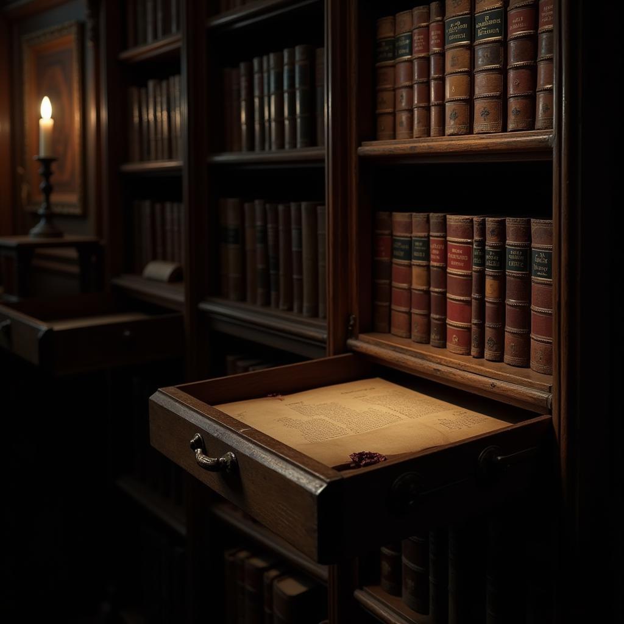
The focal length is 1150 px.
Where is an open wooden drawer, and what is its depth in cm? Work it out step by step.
Position in the image: (340, 491)
Endpoints: (153, 441), (530, 482)
Size in the image = sqrt((530 - 153)**2 + (482 - 441)**2) = 379 px
Actual size ~ 53.5 cm
Distance = focal length * actual size / size in the image = 1150 * 53.5 / 379 = 162.3 cm
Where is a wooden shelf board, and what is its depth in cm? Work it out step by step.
Position in the image: (460, 370)
Endpoints: (349, 340), (549, 397)
Size in the image = sqrt((549 - 349)**2 + (397 - 340)**2) = 208 px
Actual size ~ 33.7 cm
Distance = focal length * actual size / size in the image = 1150 * 33.7 / 208 = 186.3 cm
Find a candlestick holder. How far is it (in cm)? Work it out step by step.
Position in the image: (46, 205)
Endpoints: (46, 156), (46, 237)
Size in the image = 237 - 156 = 81 px
Actual size ~ 21.5 cm
Distance = focal length * actual size / size in the image = 1150 * 21.5 / 81 = 305.2 cm
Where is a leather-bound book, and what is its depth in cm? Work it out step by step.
Position in the image: (542, 295)
Endpoints: (542, 219), (542, 371)
Size in the image = 371 - 219 = 152 px
Actual size ~ 23.4 cm
Distance = focal length * actual size / size in the image = 1150 * 23.4 / 152 = 177.0 cm
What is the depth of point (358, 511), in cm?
152.8
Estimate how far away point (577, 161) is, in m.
1.641
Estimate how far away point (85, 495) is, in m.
3.175
